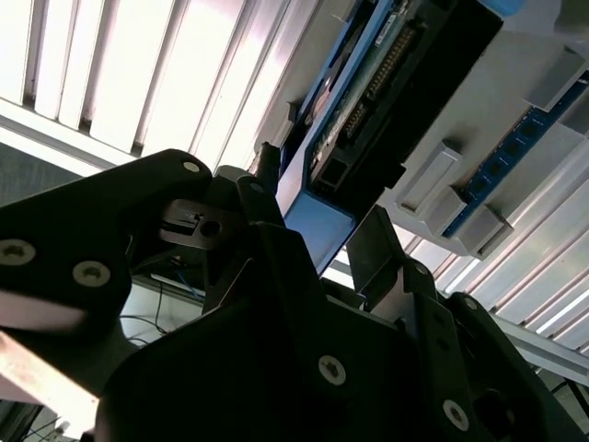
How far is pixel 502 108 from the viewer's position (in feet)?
0.814

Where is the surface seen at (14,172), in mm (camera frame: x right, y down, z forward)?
(-950, -155, 1226)

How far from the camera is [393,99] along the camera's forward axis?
105 millimetres

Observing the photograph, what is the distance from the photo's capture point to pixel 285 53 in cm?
24.0

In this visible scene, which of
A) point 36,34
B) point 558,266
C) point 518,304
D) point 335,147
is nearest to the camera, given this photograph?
point 335,147

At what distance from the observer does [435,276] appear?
336 mm

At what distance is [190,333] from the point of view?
0.068m

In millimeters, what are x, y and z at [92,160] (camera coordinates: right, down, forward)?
(-159, -45, 286)

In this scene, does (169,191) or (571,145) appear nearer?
(169,191)

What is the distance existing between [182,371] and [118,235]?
32 millimetres

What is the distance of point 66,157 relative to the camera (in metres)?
0.282

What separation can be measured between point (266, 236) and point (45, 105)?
0.849 feet

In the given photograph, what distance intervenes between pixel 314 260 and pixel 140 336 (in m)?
1.482

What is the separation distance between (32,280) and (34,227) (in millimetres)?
13

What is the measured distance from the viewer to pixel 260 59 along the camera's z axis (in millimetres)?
242

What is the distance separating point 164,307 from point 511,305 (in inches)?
47.77

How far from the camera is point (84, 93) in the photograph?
256 millimetres

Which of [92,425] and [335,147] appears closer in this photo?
[92,425]

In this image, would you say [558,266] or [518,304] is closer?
[558,266]

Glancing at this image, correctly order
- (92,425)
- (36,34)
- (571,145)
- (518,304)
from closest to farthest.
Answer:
1. (92,425)
2. (36,34)
3. (571,145)
4. (518,304)

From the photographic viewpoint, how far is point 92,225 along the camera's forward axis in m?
0.075

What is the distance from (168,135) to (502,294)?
0.328 meters

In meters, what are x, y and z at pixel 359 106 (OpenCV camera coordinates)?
(0.020, -0.034, 0.109)
